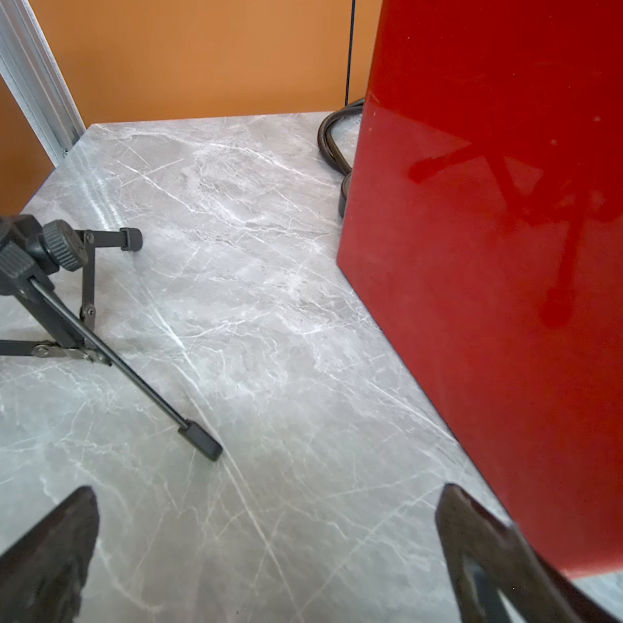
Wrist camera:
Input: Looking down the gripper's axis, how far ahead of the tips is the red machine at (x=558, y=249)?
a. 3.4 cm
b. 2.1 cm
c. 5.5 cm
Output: a.
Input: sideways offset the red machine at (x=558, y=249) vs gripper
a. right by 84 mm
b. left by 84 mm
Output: a.
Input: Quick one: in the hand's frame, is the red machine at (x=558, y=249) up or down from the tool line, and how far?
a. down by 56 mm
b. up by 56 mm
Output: b.
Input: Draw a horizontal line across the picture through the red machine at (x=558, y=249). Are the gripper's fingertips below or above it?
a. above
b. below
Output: b.
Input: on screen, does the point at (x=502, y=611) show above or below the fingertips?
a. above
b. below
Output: b.
